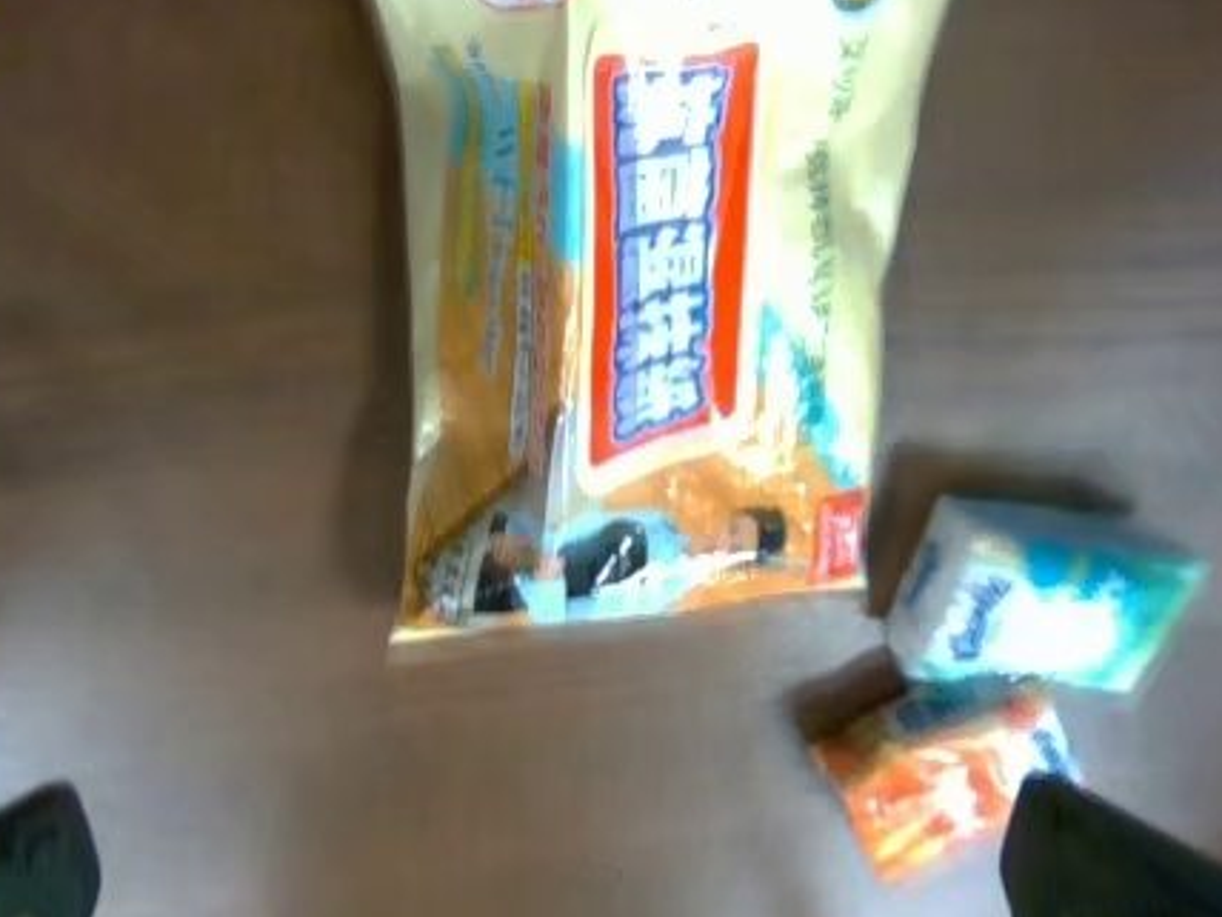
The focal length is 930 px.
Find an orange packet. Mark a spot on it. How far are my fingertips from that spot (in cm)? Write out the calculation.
Where the fingertips would meet: at (547, 830), depth ≈ 9.5 cm
Orange packet: at (932, 758), depth ≈ 29.5 cm
Ahead = object depth − fingertip depth = 29.5 − 9.5 = 20.0 cm
Right of the fingertips ≈ 12.1 cm
Down from the fingertips ≈ 4.8 cm
Straight-line distance = √(ahead² + right² + down²) = √(20.0² + 12.1² + 4.8²) = 23.9 cm
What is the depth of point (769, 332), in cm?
21.1
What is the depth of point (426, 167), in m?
0.201
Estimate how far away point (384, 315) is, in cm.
22.7
